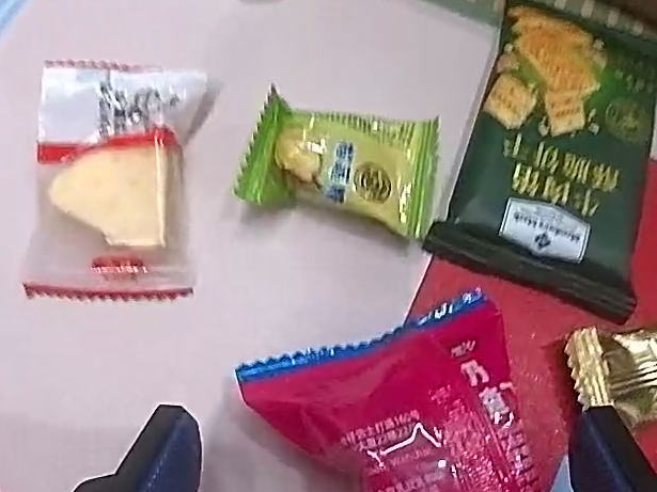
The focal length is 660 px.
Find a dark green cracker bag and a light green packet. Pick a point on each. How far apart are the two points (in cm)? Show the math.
Dark green cracker bag: at (543, 211), depth ~ 15.0 cm
Light green packet: at (371, 169), depth ~ 15.2 cm
Difference in the image plane ~ 4.1 cm
Depth difference = 15.2 - 15.0 = 0.2 cm
Distance = sqrt(difference in the image plane**2 + depth difference**2) = sqrt(4.1**2 + 0.2**2) = 4.1 cm
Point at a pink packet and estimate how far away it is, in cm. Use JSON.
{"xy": [412, 409], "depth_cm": 11.9}
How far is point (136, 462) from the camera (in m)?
0.096
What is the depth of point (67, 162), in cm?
14.7
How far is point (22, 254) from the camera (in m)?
0.149
